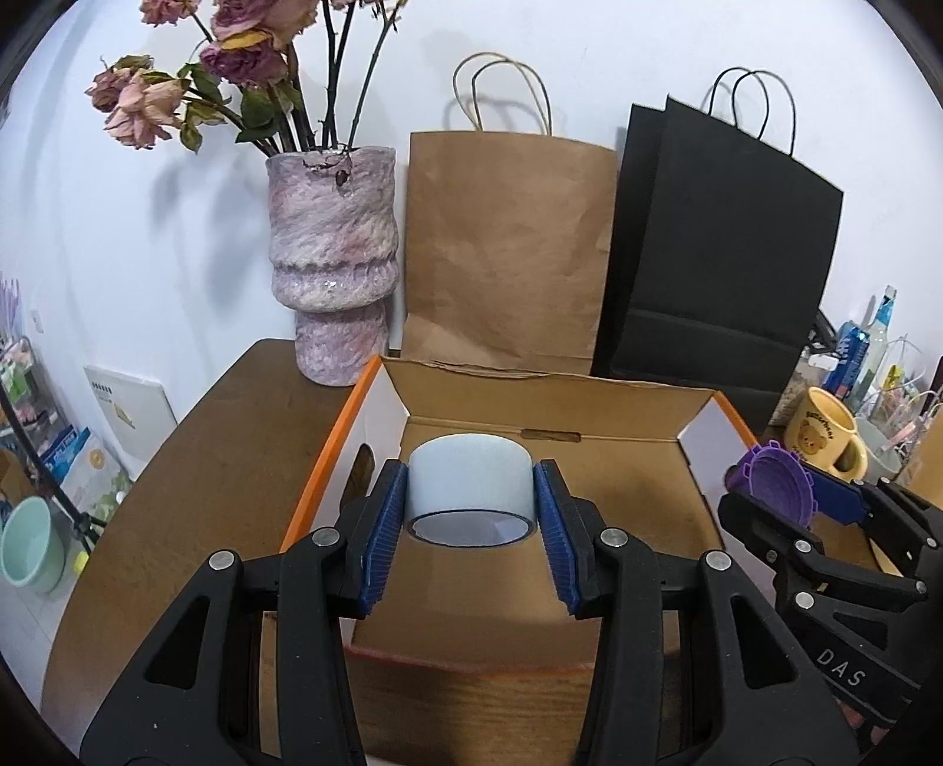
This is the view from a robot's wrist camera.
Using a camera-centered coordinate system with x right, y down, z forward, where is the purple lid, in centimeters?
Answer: (14.6, 4.8, 12.2)
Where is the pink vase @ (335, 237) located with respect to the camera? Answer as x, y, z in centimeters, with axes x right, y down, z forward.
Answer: (-11.0, -11.2, 27.2)
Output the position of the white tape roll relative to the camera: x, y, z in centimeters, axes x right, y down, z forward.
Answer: (0.0, 3.2, 9.6)
